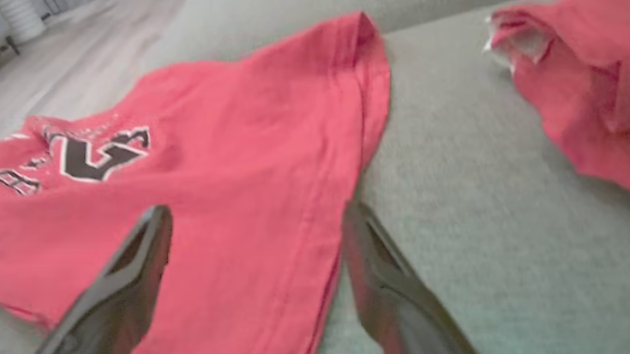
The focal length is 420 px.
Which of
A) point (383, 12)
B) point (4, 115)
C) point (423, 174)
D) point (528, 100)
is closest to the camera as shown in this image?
point (423, 174)

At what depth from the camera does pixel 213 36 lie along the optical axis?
1.773 feet

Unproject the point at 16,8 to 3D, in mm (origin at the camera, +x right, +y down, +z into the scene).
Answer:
(-2024, -1160, 2613)

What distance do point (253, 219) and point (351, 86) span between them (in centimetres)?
12.2

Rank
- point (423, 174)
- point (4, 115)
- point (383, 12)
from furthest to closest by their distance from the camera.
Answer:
point (4, 115)
point (383, 12)
point (423, 174)

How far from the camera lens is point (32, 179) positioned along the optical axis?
0.937 feet

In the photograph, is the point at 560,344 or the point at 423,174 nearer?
the point at 560,344

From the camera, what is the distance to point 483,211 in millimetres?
172

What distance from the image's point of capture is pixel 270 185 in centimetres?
18.7

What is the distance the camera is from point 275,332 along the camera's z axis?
0.464ft

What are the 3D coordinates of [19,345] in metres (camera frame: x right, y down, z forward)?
(-0.130, 0.075, 0.168)

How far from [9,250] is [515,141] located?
24.5 centimetres

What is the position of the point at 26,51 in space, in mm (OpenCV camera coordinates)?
(-1907, -836, 2555)

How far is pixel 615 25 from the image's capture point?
17.7 centimetres

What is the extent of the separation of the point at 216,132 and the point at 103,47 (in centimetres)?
216.2

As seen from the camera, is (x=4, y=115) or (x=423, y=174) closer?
(x=423, y=174)

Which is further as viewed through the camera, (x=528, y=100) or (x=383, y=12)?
(x=383, y=12)

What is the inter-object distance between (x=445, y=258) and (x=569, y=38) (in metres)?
0.09

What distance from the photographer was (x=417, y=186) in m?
0.19

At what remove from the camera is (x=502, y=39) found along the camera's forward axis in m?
0.23

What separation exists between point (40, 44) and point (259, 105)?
10.056 ft

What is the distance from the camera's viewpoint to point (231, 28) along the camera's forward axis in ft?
1.76

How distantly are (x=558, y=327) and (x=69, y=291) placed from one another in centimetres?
17.8
